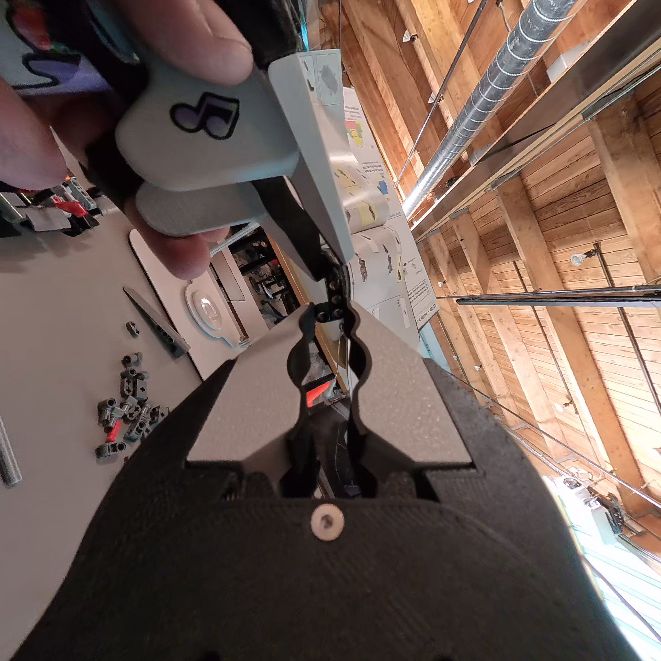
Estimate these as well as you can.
farther from viewpoint the point at column 86, row 432 vs the point at column 295, row 239 = point at column 86, row 432
viewer distance to the point at column 499, row 442 (inches) = 3
range to the black beam at column 331, row 311 (inches) = 5
